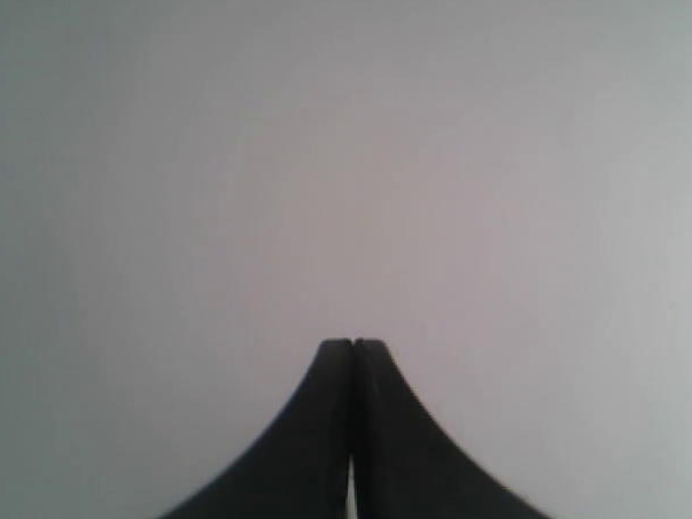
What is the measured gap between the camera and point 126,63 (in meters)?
0.43

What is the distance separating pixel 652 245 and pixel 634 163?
57 mm

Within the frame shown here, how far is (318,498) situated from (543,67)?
1.303ft

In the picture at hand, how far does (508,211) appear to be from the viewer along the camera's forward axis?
39.6cm

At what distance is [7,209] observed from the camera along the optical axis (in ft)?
1.44

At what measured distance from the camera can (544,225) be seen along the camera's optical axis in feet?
1.29

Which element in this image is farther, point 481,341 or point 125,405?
point 125,405

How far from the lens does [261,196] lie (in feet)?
1.37

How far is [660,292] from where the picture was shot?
1.264ft

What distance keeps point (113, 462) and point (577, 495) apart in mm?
339

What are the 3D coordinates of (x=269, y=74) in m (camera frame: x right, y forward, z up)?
(-0.057, 0.415, 0.138)

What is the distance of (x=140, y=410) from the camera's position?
44.2 centimetres

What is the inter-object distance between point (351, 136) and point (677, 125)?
22.6 cm

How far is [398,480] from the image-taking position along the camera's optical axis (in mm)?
70

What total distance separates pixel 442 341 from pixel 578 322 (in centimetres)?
9.3

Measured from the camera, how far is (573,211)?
0.39 meters

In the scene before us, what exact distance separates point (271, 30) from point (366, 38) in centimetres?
7.2

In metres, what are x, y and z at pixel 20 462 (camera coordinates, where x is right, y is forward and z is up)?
(-0.256, 0.460, -0.158)

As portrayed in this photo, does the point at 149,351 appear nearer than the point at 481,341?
No

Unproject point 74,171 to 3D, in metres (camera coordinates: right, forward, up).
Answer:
(-0.208, 0.434, 0.067)
